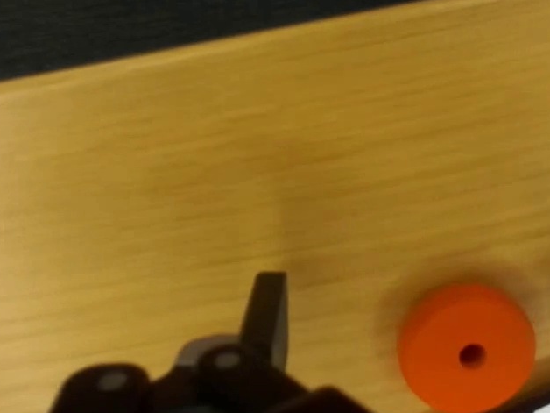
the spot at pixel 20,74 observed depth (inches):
46.0
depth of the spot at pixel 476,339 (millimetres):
170
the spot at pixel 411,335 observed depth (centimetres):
17.4
